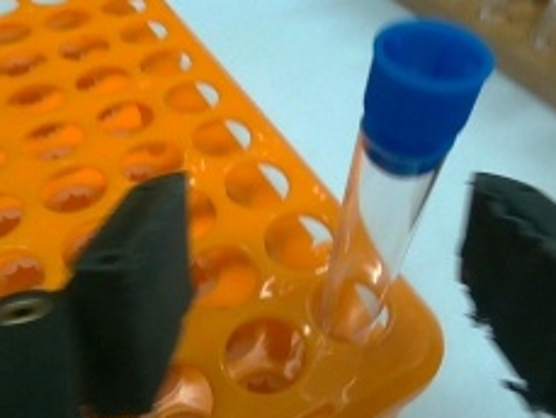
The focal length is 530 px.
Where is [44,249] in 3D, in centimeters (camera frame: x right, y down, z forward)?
(-5.8, 1.0, 13.1)

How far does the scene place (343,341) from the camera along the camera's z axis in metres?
0.117

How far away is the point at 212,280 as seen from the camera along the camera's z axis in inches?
5.08

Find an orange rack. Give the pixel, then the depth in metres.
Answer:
(6,147), 0.154 metres

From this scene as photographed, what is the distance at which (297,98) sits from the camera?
25.4 centimetres

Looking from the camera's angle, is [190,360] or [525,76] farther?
[525,76]

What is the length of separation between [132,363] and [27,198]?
87 mm

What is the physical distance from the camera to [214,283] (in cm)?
12.8

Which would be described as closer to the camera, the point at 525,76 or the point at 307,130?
the point at 307,130

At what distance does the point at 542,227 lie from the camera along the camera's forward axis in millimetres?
75

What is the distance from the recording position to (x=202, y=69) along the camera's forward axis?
18.5 cm

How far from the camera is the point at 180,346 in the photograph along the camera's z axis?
0.116 meters

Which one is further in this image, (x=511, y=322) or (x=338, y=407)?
(x=338, y=407)

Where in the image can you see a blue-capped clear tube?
(401, 168)

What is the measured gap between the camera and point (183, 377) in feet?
0.370

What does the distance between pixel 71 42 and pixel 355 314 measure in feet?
0.489

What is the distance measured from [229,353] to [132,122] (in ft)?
0.281

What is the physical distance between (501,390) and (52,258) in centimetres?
13.6

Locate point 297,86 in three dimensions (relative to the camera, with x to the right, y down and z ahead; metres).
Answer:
(0.010, -0.061, 0.261)
